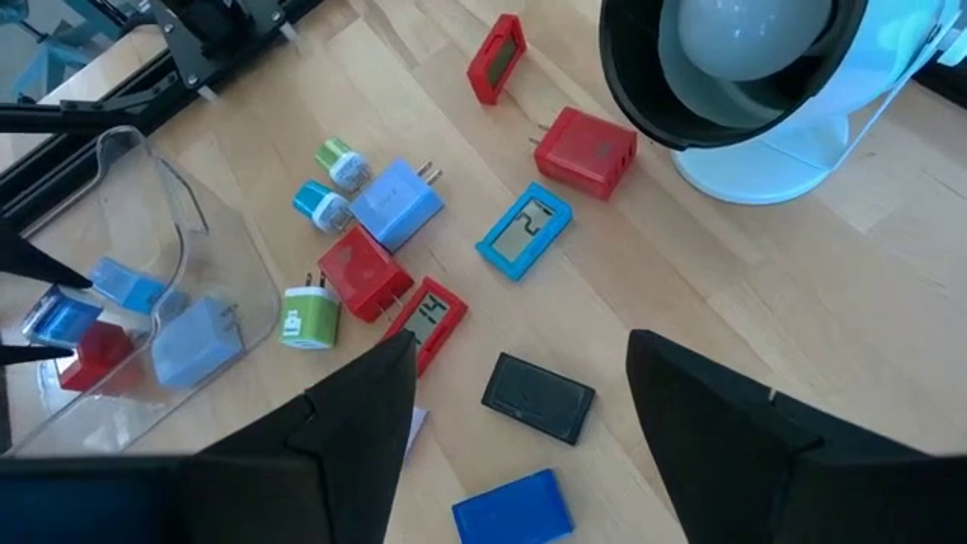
Would it be false to say the teal-framed block at (525, 231) is to the left of the green-capped adapter from the camera's view?
Yes.
Suppose you tipped the photo onto its side so its top edge faced right. Which of the teal-framed block at (525, 231) or the green-capped adapter would sit nearer the right edge?
The teal-framed block.
A horizontal line sweeps up the photo from the bottom edge. Which of the red block at (588, 151) or the black block at (540, 399) does it touch first?
The black block.
Is it untrue that the green-capped adapter is not right of the black block at (540, 399)?
No.
Which of the green-capped adapter or the teal-framed block at (525, 231) sits with a smaller gap to the image's upper border?
The teal-framed block.
Compared with the blue block at (514, 508), does the red block at (588, 151) have more room between it and the photo's top edge?
No.
